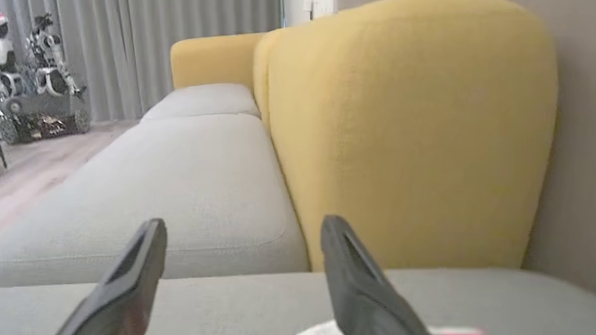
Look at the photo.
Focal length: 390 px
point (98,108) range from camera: 356.4 cm
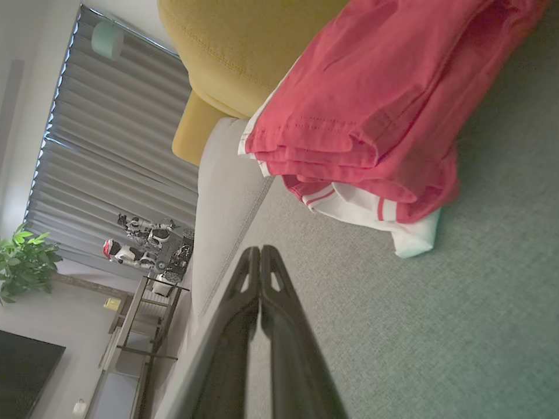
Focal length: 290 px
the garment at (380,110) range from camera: 14.4 cm
